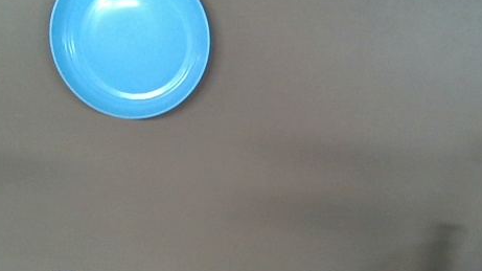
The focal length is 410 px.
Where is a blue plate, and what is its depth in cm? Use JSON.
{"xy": [129, 31], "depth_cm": 51.7}
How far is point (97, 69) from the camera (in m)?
0.526
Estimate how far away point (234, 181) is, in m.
0.576
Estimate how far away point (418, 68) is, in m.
0.546
